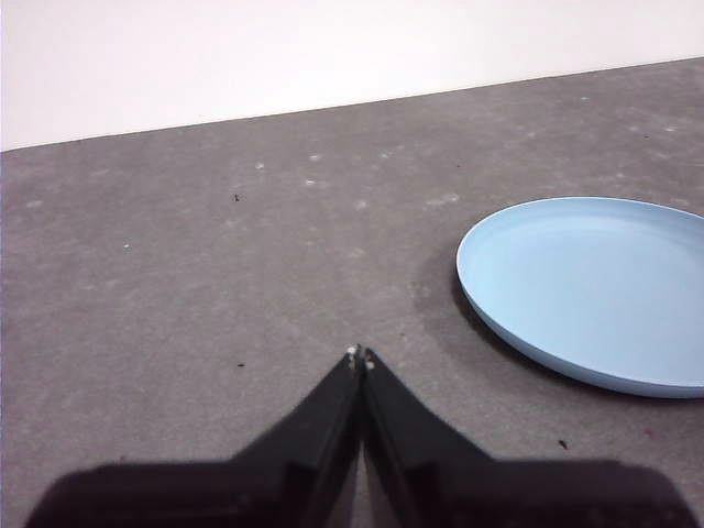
Q: Are the camera and the surface at (59, 275) separated by more than 20 centimetres?
A: yes
Q: Can you tell how far the surface at (29, 219) is from the camera?
A: 48.6 centimetres
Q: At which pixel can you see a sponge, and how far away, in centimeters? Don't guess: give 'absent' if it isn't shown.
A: absent
